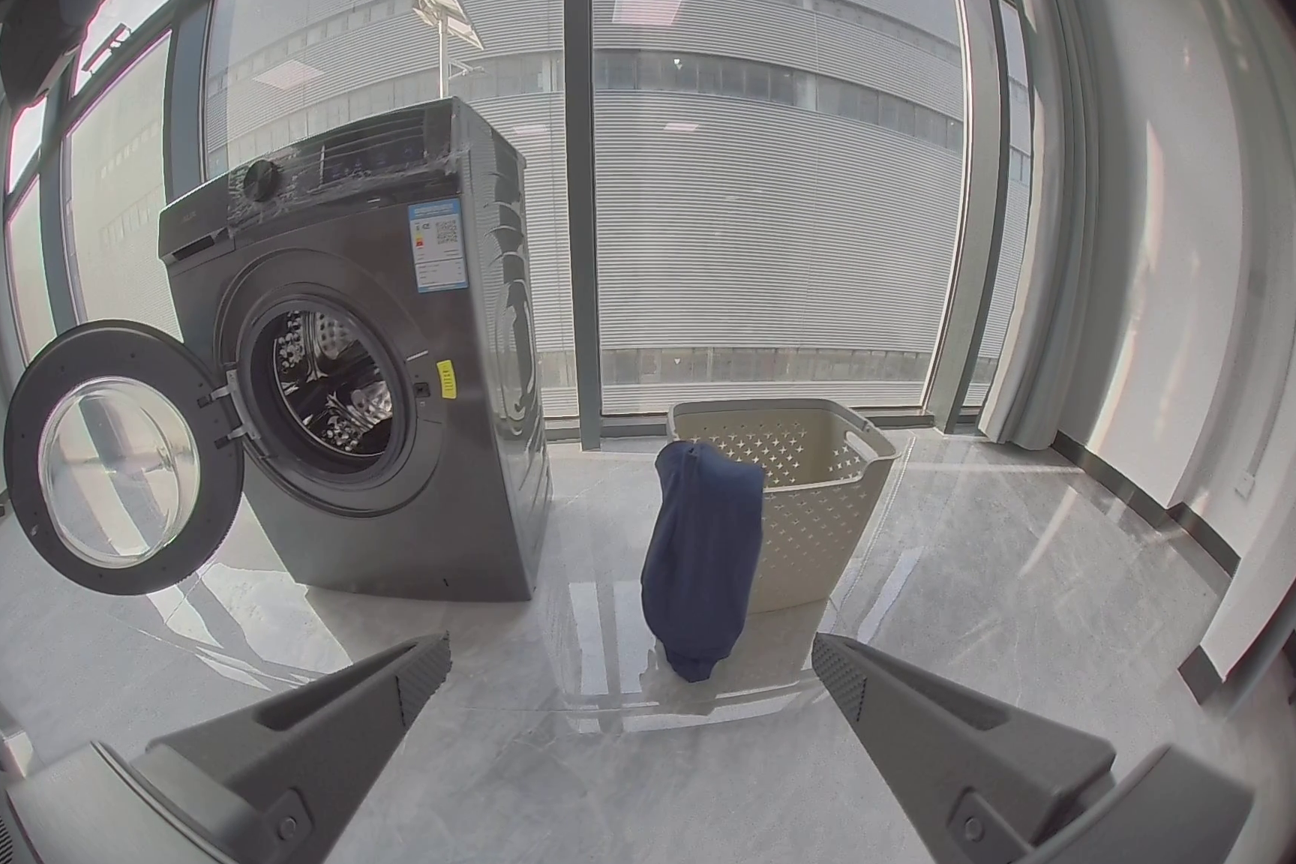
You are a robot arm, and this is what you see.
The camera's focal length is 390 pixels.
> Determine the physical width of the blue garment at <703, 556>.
15.9 centimetres
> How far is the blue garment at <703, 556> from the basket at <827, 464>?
42.4 centimetres
